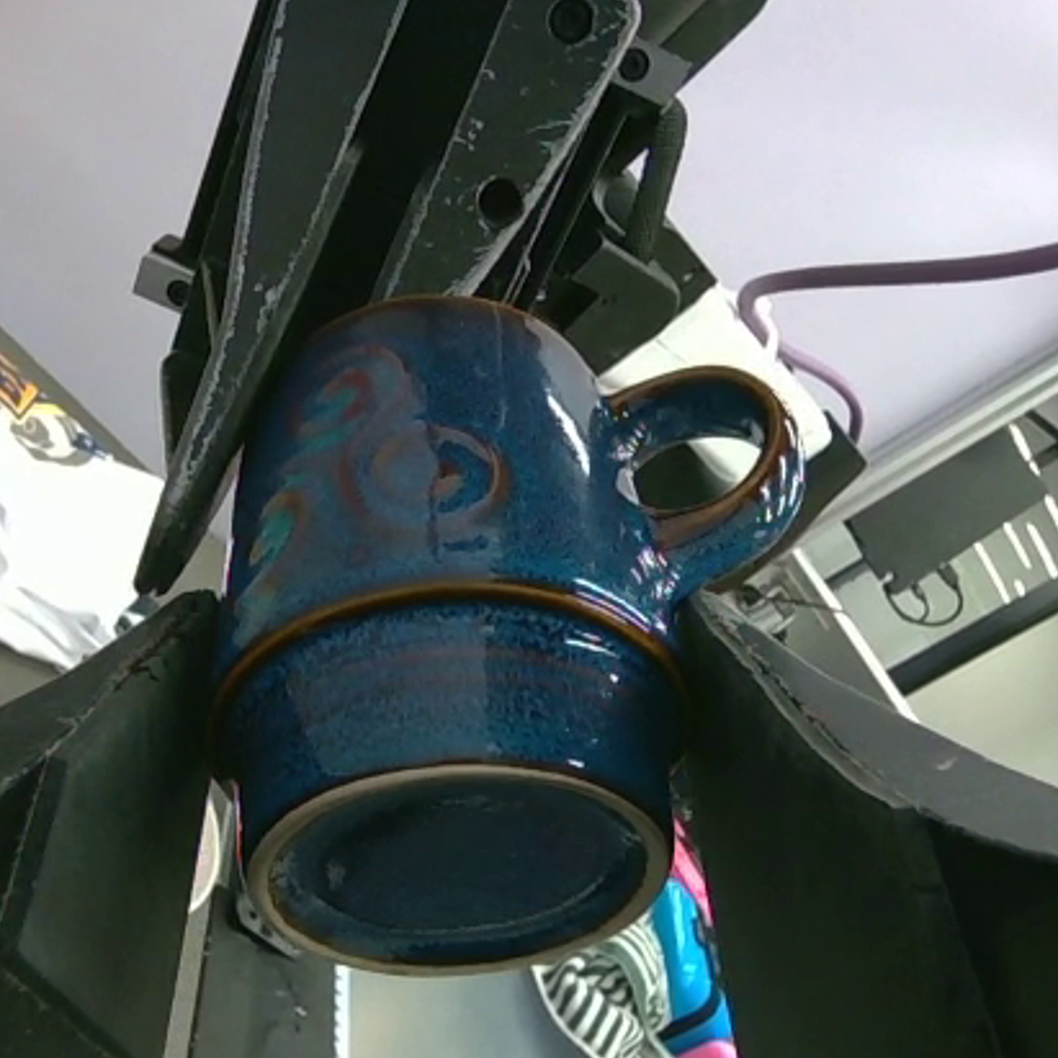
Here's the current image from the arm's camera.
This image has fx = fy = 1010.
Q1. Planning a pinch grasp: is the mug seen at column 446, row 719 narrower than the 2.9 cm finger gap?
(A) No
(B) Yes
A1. A

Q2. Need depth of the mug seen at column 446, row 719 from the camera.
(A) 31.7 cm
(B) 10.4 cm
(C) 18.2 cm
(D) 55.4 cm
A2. B

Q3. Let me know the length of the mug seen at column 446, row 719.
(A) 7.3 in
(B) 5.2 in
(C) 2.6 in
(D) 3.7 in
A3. D

